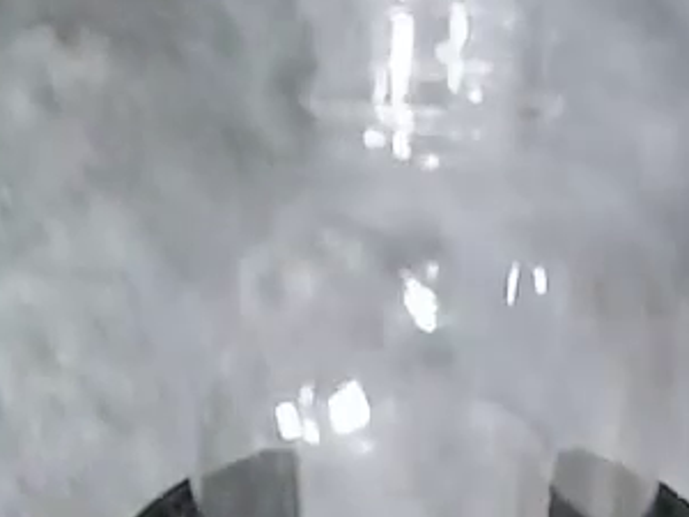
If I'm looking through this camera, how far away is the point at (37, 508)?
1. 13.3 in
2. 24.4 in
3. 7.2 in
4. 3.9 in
3.
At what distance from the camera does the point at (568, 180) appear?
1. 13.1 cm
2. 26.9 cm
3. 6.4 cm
1.
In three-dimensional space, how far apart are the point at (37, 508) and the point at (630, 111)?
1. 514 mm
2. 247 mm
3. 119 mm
3.
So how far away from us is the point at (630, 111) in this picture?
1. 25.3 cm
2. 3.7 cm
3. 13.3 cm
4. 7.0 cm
3.
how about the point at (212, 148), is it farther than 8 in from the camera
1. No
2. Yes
1.
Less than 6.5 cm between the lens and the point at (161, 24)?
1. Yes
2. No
2.
